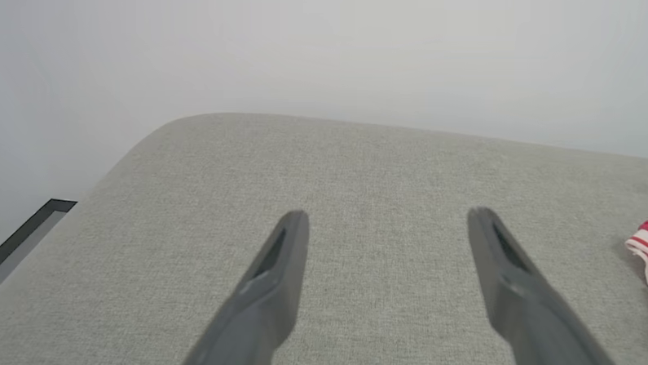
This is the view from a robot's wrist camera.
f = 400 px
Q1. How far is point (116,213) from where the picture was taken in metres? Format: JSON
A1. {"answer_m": 0.377}

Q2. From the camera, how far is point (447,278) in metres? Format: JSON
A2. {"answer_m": 0.293}

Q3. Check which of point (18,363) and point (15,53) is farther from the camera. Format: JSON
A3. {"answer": "point (15,53)"}

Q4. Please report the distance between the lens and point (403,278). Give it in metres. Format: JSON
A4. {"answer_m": 0.294}

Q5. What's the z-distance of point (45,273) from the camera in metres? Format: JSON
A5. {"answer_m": 0.325}

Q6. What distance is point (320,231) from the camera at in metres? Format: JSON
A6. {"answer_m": 0.337}

